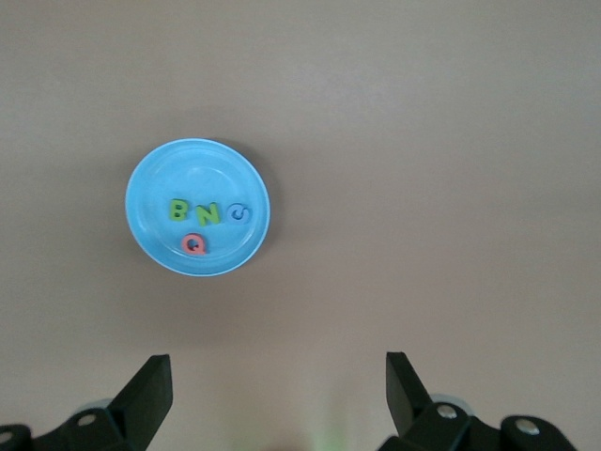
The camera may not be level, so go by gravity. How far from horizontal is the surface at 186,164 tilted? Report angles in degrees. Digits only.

5

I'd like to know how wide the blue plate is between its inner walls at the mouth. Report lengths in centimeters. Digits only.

18.8

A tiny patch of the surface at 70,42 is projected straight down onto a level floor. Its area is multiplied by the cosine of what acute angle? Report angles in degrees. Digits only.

0

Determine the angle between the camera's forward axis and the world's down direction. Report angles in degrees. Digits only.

16

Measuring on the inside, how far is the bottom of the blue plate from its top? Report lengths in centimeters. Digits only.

2.1

